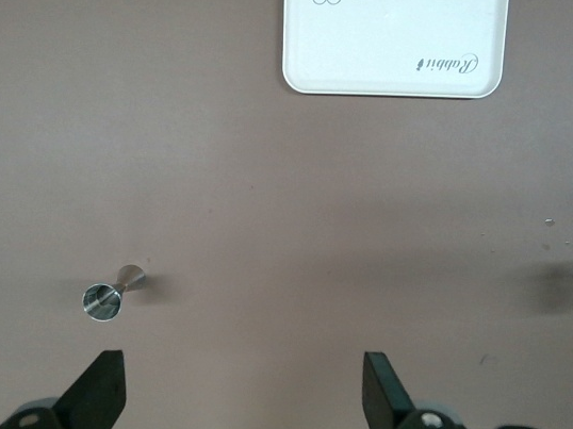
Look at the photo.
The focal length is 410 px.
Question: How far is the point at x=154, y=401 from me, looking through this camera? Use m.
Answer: 0.630 meters.

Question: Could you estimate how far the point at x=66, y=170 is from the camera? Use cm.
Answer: 58.0 centimeters.

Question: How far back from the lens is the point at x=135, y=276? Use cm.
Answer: 59.3 centimeters.

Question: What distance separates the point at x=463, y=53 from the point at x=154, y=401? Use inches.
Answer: 27.2 inches.

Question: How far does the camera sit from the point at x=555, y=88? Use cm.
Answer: 60.7 centimeters.

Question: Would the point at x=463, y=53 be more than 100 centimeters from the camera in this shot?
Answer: No.

